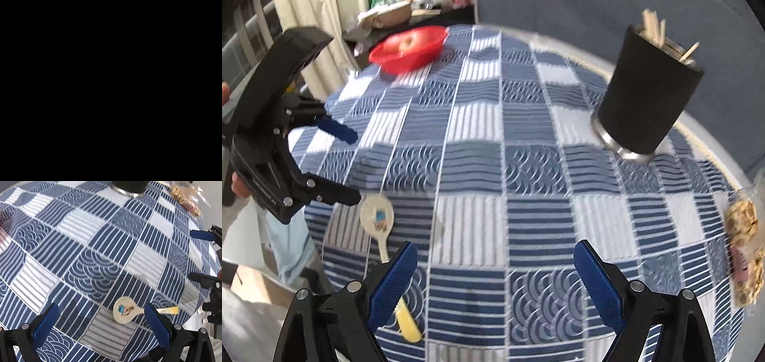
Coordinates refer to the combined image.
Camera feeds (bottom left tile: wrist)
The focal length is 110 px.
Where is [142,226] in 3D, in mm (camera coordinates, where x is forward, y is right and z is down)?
(228, 74, -103)

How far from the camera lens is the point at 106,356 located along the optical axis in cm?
13.6

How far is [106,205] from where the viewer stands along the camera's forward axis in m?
0.225

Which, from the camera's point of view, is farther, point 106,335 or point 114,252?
point 114,252

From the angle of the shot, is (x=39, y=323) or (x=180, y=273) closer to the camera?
(x=39, y=323)

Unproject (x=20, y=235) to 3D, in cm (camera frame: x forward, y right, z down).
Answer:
(15.3, -18.4, -7.7)

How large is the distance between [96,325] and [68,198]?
28.5 cm

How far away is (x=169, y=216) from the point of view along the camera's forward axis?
0.281 meters

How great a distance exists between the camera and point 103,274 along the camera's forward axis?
17.5 centimetres

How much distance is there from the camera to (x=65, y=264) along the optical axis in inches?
6.45

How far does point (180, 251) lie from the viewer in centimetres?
24.2

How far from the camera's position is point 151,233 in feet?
0.754

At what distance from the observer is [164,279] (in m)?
0.202

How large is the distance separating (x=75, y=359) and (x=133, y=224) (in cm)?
28.6

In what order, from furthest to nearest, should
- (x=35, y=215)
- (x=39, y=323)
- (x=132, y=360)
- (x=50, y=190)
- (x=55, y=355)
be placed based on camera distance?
1. (x=50, y=190)
2. (x=35, y=215)
3. (x=132, y=360)
4. (x=55, y=355)
5. (x=39, y=323)

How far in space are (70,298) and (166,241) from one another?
0.812 ft

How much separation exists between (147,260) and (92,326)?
156 mm
